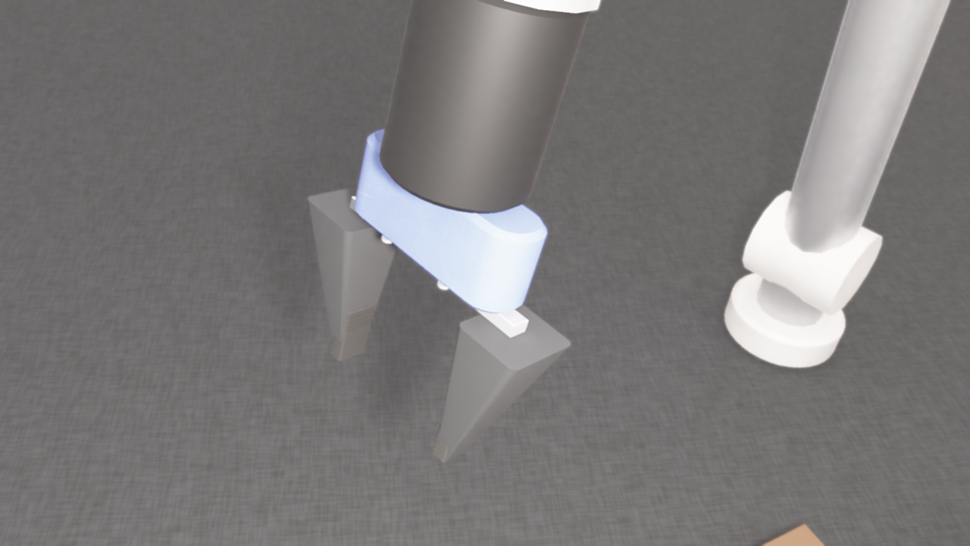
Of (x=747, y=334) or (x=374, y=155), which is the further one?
(x=747, y=334)

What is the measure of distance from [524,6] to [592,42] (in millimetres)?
1134

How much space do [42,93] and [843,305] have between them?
977 millimetres

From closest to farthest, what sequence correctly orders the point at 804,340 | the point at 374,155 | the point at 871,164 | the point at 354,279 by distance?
the point at 374,155, the point at 354,279, the point at 871,164, the point at 804,340

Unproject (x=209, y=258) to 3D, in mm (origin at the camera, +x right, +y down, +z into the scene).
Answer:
(-278, -14, 853)

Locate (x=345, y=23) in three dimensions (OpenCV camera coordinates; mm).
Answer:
(-218, -388, 1315)

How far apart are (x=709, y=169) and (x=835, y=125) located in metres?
0.419

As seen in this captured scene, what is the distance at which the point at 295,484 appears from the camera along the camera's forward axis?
65.4 cm

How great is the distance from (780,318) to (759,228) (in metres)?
0.093

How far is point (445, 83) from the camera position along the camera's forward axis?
270 mm

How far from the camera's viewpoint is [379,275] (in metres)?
0.374

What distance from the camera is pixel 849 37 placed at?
2.001 ft

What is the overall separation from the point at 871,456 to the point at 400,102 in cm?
60.8

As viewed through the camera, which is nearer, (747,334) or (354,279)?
(354,279)

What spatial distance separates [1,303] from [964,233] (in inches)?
41.23

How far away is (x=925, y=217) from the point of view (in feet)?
3.373

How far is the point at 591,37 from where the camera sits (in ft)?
4.448

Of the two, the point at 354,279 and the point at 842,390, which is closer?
the point at 354,279

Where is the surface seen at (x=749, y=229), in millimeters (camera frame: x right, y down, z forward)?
(305, -50, 976)

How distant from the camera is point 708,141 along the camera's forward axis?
1.127 metres

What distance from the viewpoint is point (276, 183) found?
0.966 metres

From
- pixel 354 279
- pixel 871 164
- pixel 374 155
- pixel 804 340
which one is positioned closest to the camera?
pixel 374 155

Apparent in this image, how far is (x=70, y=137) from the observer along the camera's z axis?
1.002 metres
